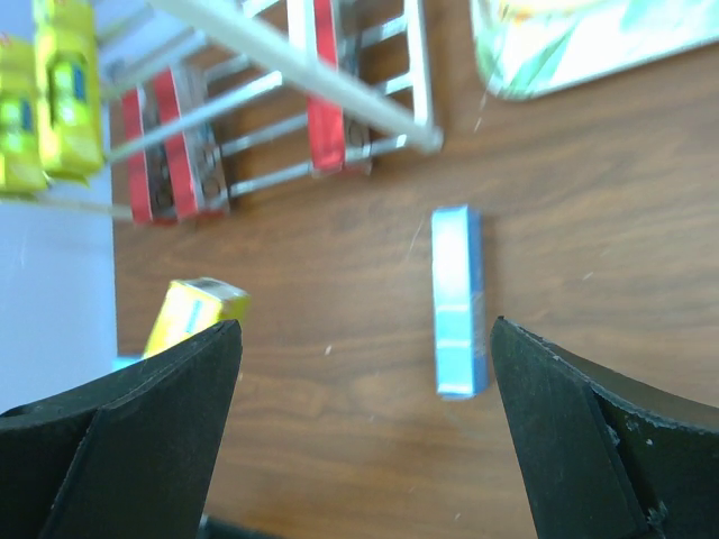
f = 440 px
Scanning this image right to left, as in Arabic, would you reach the yellow carton at (65, 45) after or before the centre?
after

If we cropped this photo down to only its left half, would the yellow carton at (65, 45) still be in it?
yes

